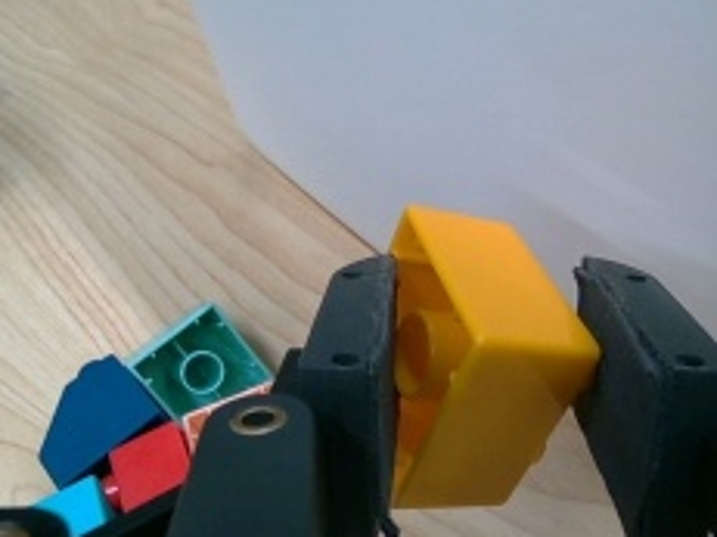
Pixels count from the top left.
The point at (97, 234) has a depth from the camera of 29.2 cm.
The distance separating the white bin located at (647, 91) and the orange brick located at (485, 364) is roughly 5.2 cm.
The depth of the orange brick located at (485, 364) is 8.8 cm.
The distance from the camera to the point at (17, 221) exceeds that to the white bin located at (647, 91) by 20.1 cm.
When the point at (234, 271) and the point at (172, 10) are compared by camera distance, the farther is the point at (172, 10).
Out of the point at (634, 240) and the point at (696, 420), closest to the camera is the point at (696, 420).
